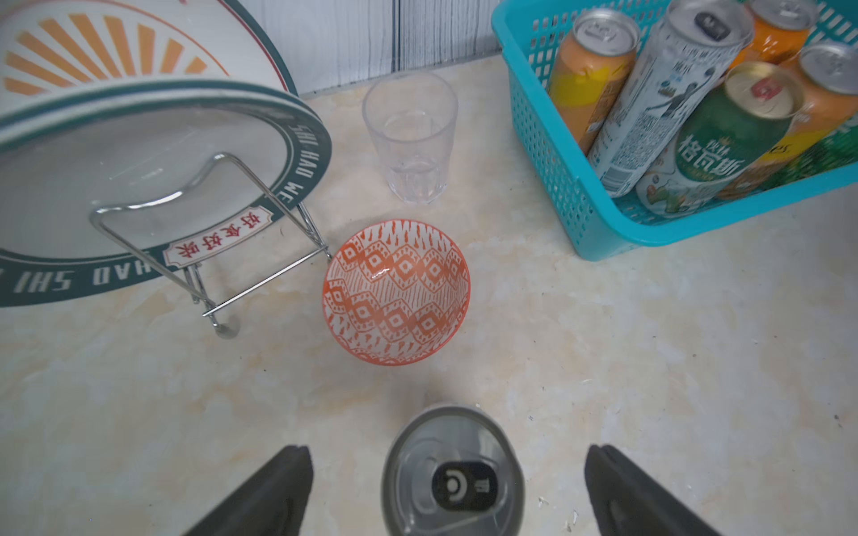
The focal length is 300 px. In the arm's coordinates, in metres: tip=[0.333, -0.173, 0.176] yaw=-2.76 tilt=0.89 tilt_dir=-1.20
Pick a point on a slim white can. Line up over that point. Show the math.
Slim white can: at (453, 463)
Where the gripper would land: (439, 448)
Gap right in the picture ~ 0.005 m
Gap up in the picture ~ -0.005 m
Picture right, in the arm's axes = (cos(yaw), sin(yaw)) = (cos(-2.76), sin(-2.76)) = (-0.928, -0.372)
Picture up, in the arm's axes = (-sin(yaw), cos(yaw)) = (0.372, -0.928)
Move = gap right * picture right + gap up * picture up = 0.005 * (-0.928, -0.372) + (-0.005) * (0.372, -0.928) = (-0.007, 0.003) m
New position = tip + move = (0.333, -0.173) + (-0.007, 0.003) = (0.326, -0.170) m
Length of the move = sqrt((-0.007)**2 + 0.003**2) = 0.008 m
Lined up before the move (within 0.02 m)? 0.008 < 0.02, so yes
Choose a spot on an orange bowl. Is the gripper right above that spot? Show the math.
Orange bowl: at (396, 293)
Where the gripper would land: (439, 448)
Gap right in the picture ~ -0.038 m
Gap up in the picture ~ 0.112 m
Picture right, in the arm's axes = (cos(yaw), sin(yaw)) = (cos(-2.76), sin(-2.76)) = (-0.928, -0.372)
Picture up, in the arm's axes = (-sin(yaw), cos(yaw)) = (0.372, -0.928)
Move = gap right * picture right + gap up * picture up = -0.038 * (-0.928, -0.372) + 0.112 * (0.372, -0.928) = (0.077, -0.090) m
New position = tip + move = (0.333, -0.173) + (0.077, -0.090) = (0.410, -0.263) m
Length of the move = sqrt(0.077**2 + (-0.090)**2) = 0.118 m
Lined up (within 0.02 m)? 0.118 >= 0.02, so no
